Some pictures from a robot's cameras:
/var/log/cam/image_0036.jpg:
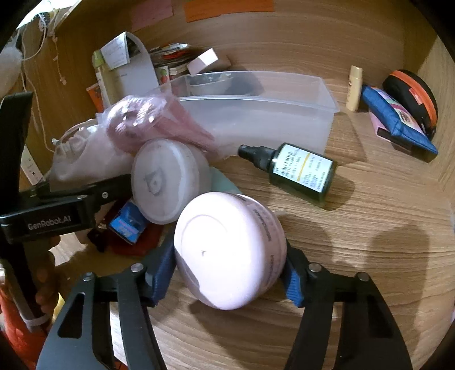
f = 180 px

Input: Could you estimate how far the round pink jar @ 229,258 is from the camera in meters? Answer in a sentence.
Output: It's about 0.073 m away.
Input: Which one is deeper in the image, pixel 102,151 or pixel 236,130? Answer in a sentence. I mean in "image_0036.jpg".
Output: Pixel 236,130 is further.
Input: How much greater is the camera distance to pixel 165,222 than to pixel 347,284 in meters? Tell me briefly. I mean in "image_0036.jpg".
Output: 0.059 m, approximately.
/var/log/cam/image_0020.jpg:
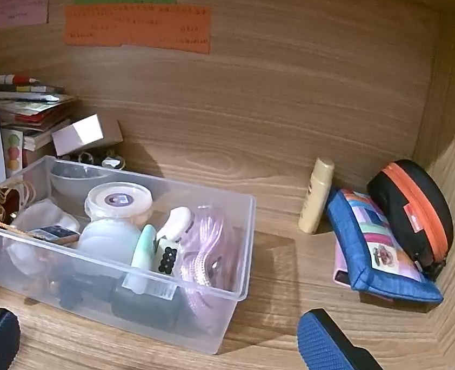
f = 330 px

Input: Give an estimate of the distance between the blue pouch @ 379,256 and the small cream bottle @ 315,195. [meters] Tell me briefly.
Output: Straight line: 0.132 m.
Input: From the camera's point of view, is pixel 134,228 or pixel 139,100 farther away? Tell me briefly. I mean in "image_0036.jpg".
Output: Pixel 134,228, I'd say.
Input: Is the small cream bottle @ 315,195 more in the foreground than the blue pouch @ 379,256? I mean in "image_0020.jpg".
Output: No.
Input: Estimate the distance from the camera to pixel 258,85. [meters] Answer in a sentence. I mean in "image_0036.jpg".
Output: The depth is 0.264 m.
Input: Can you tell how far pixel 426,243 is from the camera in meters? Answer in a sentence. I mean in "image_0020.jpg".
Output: The depth is 0.309 m.
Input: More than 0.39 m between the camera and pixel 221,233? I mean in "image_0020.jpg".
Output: No.
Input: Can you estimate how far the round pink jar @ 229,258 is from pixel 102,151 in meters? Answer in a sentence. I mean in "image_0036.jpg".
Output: My estimate is 0.128 m.
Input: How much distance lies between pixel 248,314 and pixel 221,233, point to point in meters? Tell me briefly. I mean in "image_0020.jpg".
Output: Roughly 0.084 m in a straight line.
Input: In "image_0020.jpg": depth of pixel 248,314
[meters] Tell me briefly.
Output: About 0.298 m.
